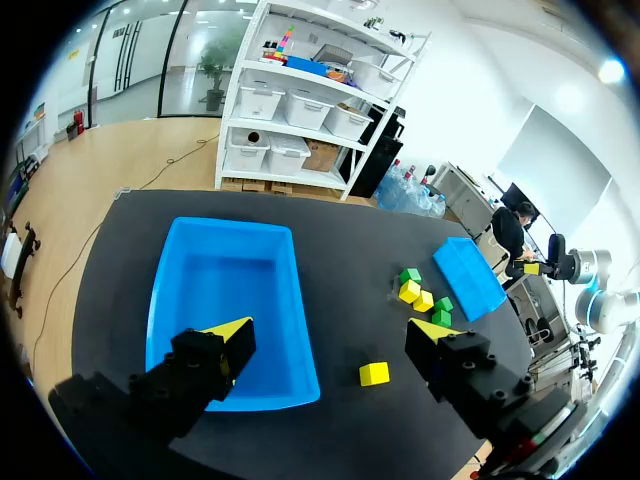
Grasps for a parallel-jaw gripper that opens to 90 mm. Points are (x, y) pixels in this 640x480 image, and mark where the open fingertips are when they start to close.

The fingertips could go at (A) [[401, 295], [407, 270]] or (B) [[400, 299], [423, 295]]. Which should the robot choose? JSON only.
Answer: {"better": "B", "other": "blocked"}

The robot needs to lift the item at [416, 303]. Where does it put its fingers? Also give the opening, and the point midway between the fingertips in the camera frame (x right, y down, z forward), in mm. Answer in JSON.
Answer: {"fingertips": [[397, 287], [427, 312]], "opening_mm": 85, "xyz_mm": [166, 111, 387]}

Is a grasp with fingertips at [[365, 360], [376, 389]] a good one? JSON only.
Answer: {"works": true}

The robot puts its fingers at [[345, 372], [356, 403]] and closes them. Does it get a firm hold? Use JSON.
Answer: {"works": false, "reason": "misses"}

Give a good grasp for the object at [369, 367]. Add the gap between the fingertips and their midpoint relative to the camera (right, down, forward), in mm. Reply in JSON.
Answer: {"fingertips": [[369, 354], [372, 397]], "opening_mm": 69, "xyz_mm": [59, 188, 255]}

